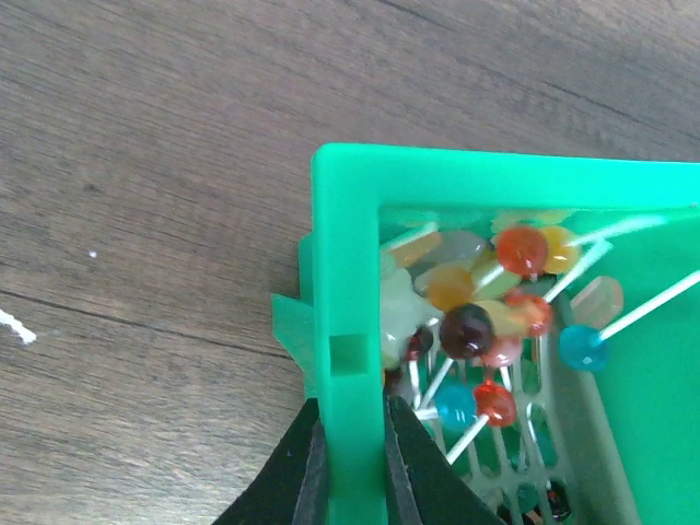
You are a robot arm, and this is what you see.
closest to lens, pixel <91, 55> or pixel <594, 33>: pixel <91, 55>
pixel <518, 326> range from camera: 14 cm
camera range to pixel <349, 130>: 15 cm
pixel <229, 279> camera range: 14 cm
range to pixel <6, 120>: 12 cm
